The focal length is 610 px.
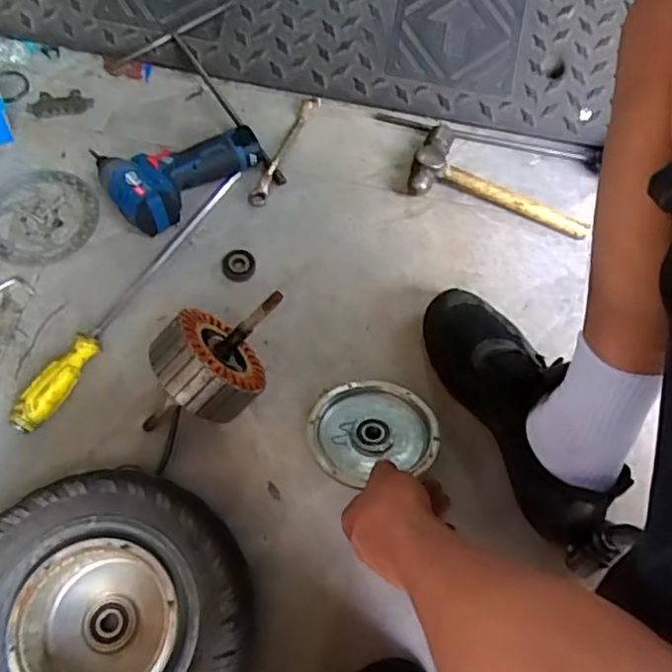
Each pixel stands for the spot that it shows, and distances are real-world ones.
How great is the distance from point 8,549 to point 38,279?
1.051 ft

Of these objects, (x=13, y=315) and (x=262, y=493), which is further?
(x=13, y=315)

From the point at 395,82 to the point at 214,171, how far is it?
0.291m

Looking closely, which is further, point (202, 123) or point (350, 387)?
point (202, 123)

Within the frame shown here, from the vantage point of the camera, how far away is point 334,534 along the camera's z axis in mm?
627

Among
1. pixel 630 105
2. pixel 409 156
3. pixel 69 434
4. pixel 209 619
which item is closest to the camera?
pixel 630 105

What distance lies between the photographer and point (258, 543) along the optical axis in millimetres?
603

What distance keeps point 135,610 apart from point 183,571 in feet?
0.304

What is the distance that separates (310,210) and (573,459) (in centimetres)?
42.4

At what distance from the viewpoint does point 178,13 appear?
865mm

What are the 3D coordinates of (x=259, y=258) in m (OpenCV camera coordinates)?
(-0.092, -0.093, 0.740)

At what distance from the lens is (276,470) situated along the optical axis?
64.7cm

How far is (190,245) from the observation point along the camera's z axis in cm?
74.2

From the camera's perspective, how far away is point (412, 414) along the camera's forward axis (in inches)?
25.73

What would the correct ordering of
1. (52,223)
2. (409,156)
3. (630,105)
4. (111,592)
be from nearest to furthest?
(630,105)
(111,592)
(52,223)
(409,156)

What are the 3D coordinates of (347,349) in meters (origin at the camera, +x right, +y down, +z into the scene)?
(0.013, 0.015, 0.707)

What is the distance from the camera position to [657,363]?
487 mm

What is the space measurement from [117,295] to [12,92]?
0.354 meters

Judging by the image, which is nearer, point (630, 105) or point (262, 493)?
point (630, 105)

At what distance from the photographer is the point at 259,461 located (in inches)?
25.47

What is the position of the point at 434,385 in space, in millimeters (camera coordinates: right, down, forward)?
(111, 56, 695)

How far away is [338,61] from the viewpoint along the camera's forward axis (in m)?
0.854

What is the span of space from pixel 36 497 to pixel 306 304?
1.128 ft
